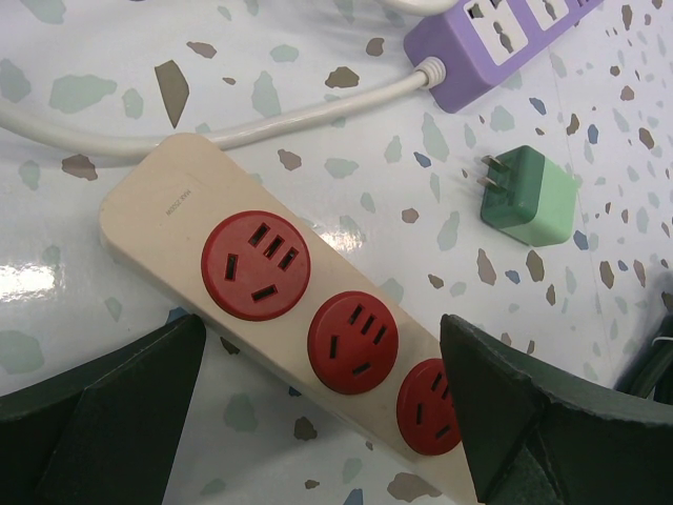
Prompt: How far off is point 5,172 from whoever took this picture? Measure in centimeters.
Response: 13.2 centimeters.

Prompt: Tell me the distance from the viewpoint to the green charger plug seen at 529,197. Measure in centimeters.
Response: 20.6 centimeters.

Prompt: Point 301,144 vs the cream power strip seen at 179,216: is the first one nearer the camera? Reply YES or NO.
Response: NO.

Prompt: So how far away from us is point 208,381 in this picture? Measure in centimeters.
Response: 15.1 centimeters.

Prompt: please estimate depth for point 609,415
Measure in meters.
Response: 0.062 meters.

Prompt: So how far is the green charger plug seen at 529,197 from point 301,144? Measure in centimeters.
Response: 11.7 centimeters.

